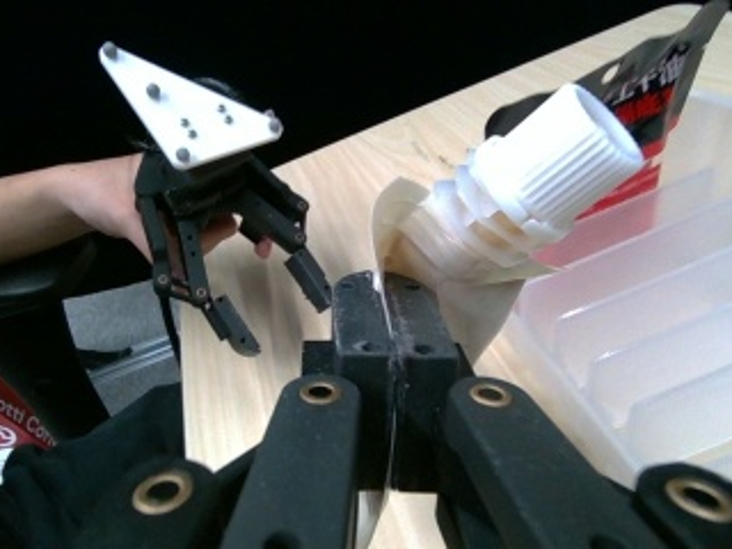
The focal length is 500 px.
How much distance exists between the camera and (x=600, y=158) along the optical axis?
0.084m

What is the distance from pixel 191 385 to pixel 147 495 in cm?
30.1

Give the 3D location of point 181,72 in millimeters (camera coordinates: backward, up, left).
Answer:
(-979, 411, 375)

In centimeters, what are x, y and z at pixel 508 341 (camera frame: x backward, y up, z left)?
(-29.8, -4.0, -8.3)

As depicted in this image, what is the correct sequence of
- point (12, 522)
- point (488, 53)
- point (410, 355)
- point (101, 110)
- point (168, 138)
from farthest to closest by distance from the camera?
point (488, 53)
point (101, 110)
point (12, 522)
point (168, 138)
point (410, 355)

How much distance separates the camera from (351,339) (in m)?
0.080

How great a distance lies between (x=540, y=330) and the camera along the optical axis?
0.852ft

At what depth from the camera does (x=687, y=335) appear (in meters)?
0.226

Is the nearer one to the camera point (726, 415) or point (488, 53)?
point (726, 415)

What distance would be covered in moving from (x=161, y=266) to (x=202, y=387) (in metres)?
0.100

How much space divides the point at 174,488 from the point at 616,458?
0.624ft

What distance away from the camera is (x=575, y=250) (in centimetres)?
27.5

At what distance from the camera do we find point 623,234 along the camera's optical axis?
0.283 metres

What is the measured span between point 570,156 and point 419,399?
4.8 centimetres

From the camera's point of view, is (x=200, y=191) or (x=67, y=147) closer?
(x=200, y=191)

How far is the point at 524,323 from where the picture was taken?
24.0 cm

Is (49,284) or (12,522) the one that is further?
(49,284)

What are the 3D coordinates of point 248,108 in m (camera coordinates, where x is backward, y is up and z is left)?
(-0.255, 0.086, 0.062)

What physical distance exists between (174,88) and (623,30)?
1.709 ft

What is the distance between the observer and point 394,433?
79 millimetres

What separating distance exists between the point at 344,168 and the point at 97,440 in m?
0.323

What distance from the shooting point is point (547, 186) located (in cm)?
8.8

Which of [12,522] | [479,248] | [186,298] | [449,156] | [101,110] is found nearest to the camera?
[479,248]
